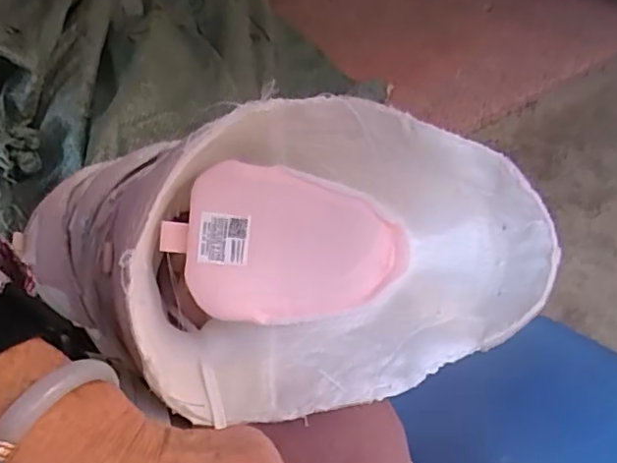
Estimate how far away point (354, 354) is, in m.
0.234
